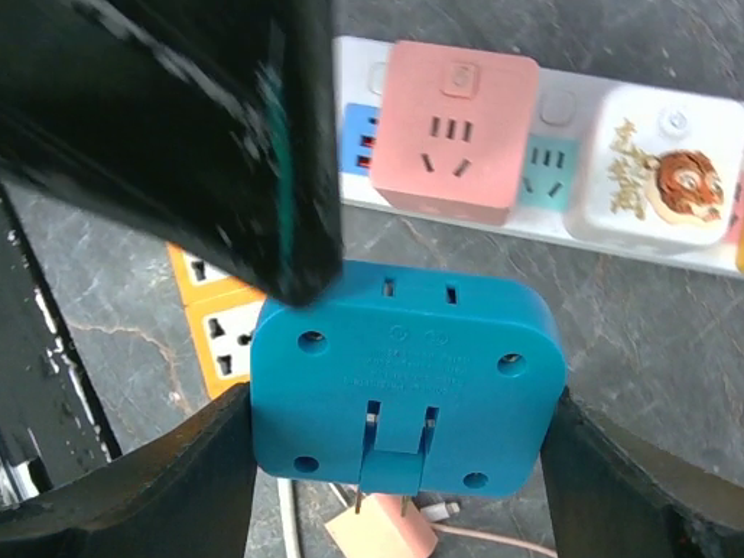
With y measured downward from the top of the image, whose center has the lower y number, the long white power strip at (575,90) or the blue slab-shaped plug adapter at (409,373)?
The long white power strip.
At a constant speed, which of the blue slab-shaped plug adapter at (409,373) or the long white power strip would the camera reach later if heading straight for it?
The long white power strip.
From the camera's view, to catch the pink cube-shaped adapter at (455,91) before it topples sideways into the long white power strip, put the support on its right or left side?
Right.
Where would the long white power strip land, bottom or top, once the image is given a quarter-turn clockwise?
Bottom.
